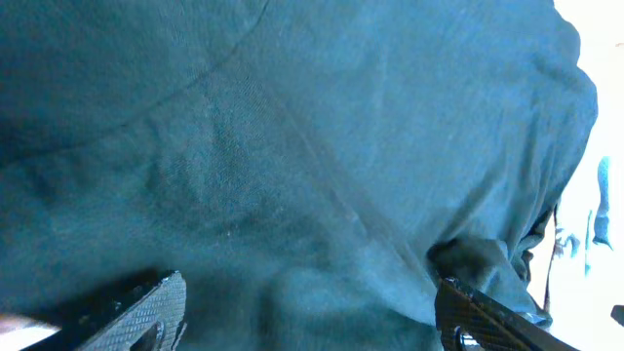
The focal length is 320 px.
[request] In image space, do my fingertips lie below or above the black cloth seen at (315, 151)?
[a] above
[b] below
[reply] [b] below
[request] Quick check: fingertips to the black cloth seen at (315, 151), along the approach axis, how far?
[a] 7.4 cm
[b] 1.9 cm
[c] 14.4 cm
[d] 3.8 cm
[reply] [a] 7.4 cm
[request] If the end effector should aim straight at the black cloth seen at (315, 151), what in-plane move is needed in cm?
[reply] 0.2 cm to the right; 1.5 cm up
